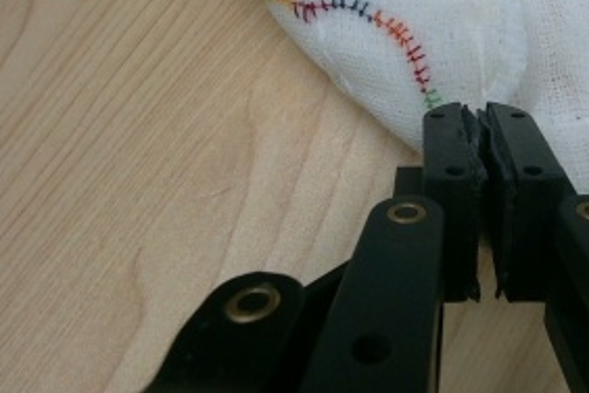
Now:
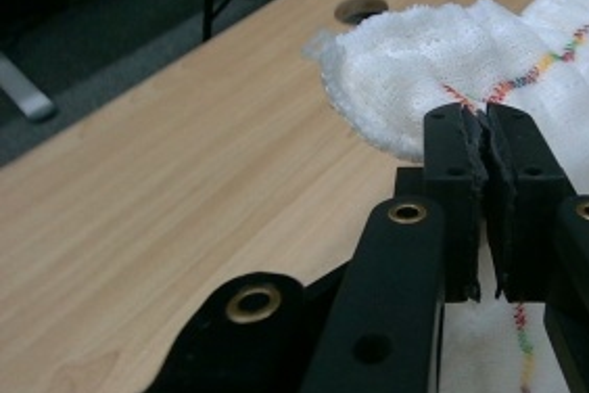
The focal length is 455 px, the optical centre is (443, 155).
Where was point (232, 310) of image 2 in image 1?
on the gripper
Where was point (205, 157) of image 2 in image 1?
out of view
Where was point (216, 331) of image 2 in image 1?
on the gripper
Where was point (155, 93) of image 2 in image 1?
out of view
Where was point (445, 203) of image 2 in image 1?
on the gripper
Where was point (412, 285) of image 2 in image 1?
on the gripper
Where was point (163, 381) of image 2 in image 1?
on the gripper
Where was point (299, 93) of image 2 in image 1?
out of view
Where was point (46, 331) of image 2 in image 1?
out of view
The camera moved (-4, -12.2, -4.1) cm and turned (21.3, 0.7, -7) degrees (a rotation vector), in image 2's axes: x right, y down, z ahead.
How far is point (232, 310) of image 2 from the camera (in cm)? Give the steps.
Same point in image 1: it moves with the camera, so can't triangulate
Depth by eye ≈ 5.8 cm
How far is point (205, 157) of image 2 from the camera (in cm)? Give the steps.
Same point in image 1: out of view, so can't triangulate
Depth by eye ≈ 30.5 cm
